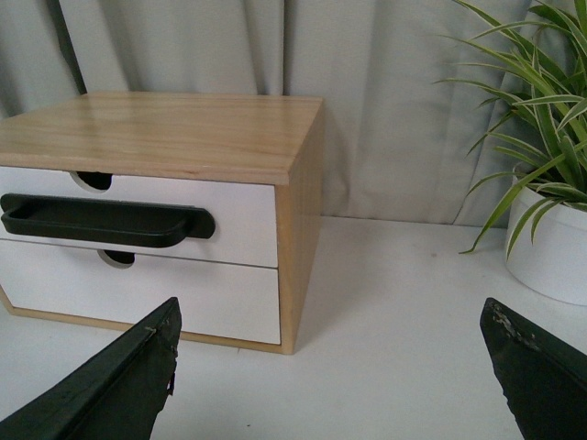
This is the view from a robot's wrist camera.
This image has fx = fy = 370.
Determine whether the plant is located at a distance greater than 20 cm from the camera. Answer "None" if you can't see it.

Yes

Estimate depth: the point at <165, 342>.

9.1 cm

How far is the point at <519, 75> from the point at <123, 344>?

45.5 cm

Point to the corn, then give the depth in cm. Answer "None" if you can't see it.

None

